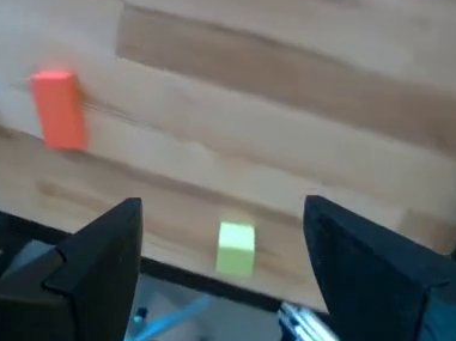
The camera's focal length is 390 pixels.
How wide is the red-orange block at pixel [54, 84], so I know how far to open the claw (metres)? 0.033
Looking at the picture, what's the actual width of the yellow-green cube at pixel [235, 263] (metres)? 0.029
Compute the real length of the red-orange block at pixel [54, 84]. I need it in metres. 0.062
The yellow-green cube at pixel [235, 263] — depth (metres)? 0.321
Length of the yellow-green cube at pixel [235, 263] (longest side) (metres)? 0.042
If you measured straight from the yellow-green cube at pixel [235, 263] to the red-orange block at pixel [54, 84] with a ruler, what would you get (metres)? 0.203
